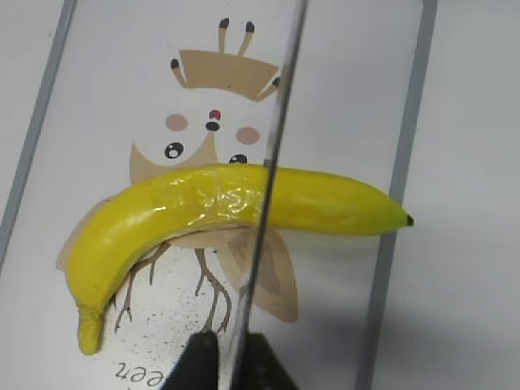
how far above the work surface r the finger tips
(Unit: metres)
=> 0.167
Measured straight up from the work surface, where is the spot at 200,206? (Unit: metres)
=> 0.038
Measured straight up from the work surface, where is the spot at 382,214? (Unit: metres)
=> 0.033
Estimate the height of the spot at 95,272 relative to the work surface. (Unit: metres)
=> 0.030
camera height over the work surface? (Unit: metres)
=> 0.290
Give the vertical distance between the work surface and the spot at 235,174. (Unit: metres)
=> 0.037
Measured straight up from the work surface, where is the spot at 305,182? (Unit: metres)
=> 0.036
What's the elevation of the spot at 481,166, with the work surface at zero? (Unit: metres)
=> 0.000
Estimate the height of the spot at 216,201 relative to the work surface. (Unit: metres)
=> 0.038
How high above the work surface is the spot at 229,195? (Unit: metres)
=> 0.038
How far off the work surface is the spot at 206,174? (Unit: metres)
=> 0.038
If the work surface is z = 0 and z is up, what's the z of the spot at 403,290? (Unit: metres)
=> 0.000
